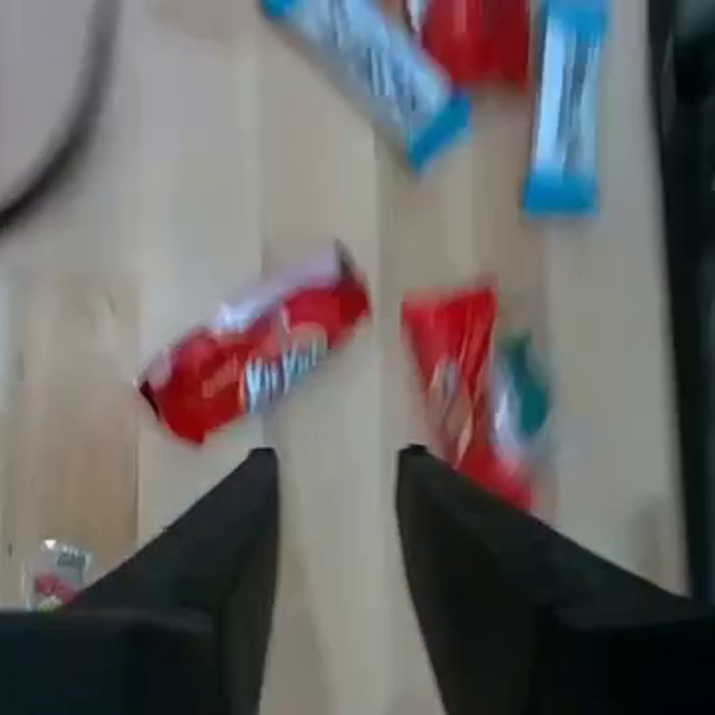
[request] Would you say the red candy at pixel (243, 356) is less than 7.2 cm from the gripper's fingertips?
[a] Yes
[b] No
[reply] b
